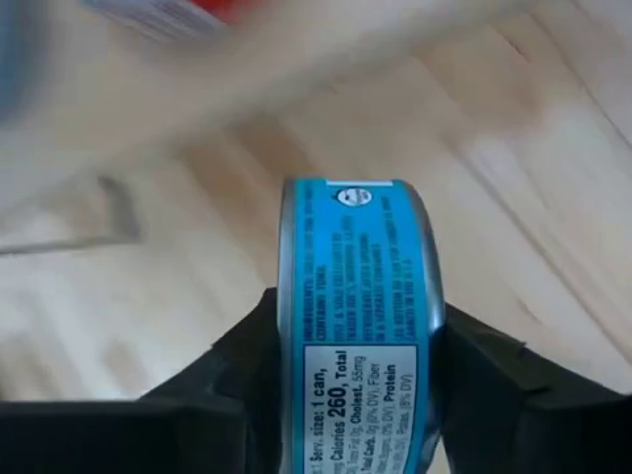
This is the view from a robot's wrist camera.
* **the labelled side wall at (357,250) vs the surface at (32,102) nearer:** The labelled side wall at (357,250)
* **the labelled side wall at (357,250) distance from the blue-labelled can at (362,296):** 0.010 m
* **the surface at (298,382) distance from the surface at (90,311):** 0.354 m
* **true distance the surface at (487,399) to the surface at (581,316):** 0.215 m
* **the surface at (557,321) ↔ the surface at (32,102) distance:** 0.460 m
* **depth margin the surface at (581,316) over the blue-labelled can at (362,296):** 0.160 m
